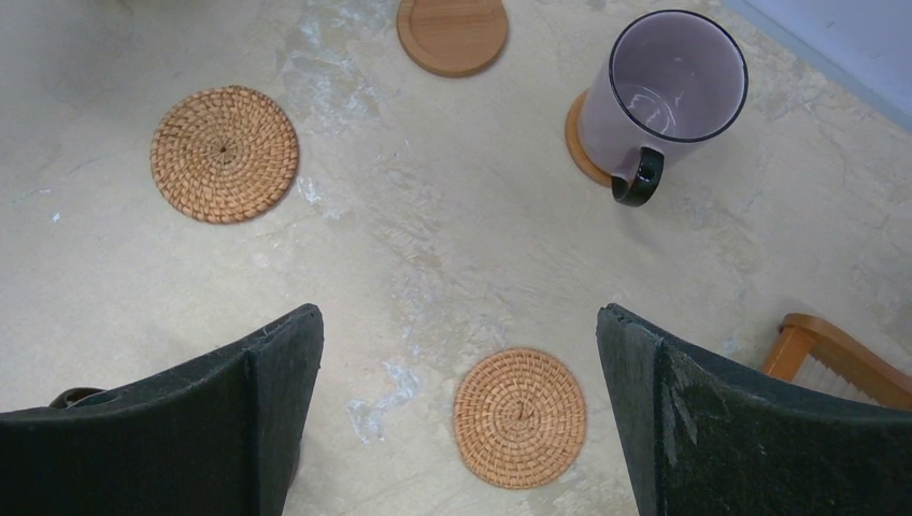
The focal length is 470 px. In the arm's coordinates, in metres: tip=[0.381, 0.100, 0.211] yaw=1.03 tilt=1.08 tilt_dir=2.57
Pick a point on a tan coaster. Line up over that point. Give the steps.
Tan coaster: at (226, 140)
Spot straight below the gripper: (447, 335)
Offset right in the picture: about -0.168 m
Offset up in the picture: about 0.145 m
Picture right, in the arm's axes = (cos(yaw), sin(yaw)) = (cos(1.03), sin(1.03)) = (0.515, 0.857)
Picture up, in the arm's axes = (-sin(yaw), cos(yaw)) = (-0.857, 0.515)
Move = offset right * picture right + offset up * picture up = -0.168 * (0.515, 0.857) + 0.145 * (-0.857, 0.515) = (-0.211, -0.069) m
Target = tip + move = (0.381, 0.100) + (-0.211, -0.069) = (0.170, 0.031) m
Length of the move = sqrt((-0.211)^2 + (-0.069)^2) = 0.222 m
Lined up to begin with (within 0.02 m)? 0.222 >= 0.02, so no
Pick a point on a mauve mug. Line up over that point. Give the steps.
Mauve mug: at (666, 96)
Spot straight below the gripper: (447, 335)
Offset right in the picture: about 0.168 m
Offset up in the picture: about 0.184 m
Picture right, in the arm's axes = (cos(yaw), sin(yaw)) = (cos(1.03), sin(1.03)) = (0.515, 0.857)
Picture up, in the arm's axes = (-sin(yaw), cos(yaw)) = (-0.857, 0.515)
Move = offset right * picture right + offset up * picture up = 0.168 * (0.515, 0.857) + 0.184 * (-0.857, 0.515) = (-0.071, 0.239) m
Target = tip + move = (0.381, 0.100) + (-0.071, 0.239) = (0.310, 0.339) m
Length of the move = sqrt((-0.071)^2 + 0.239^2) = 0.249 m
Lined up to begin with (within 0.02 m)? 0.249 >= 0.02, so no
